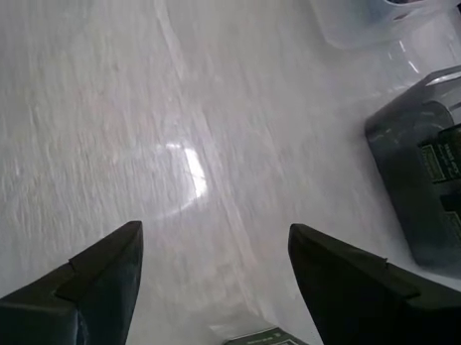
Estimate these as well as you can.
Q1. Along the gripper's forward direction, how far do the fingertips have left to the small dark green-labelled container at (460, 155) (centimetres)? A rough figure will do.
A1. 17cm

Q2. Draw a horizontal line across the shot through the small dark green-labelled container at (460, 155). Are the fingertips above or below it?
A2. Below

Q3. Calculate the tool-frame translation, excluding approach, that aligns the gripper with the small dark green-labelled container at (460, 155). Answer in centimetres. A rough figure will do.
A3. Right 23cm, down 2cm

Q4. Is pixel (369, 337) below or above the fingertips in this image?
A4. Below

